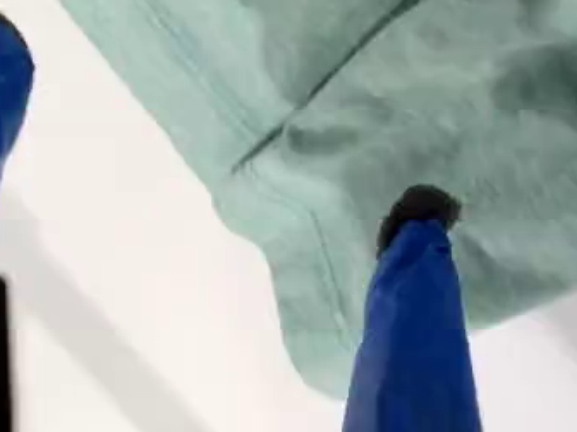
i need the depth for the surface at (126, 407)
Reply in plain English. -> 28.0 centimeters, roughly.
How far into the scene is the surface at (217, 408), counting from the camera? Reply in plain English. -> Approximately 25.5 centimeters.
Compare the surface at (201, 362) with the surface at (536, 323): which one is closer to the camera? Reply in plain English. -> Looks like the surface at (536, 323).
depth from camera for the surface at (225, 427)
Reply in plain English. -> It's 25.8 centimeters away.
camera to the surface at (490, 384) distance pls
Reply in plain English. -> Depth: 19.5 centimeters.
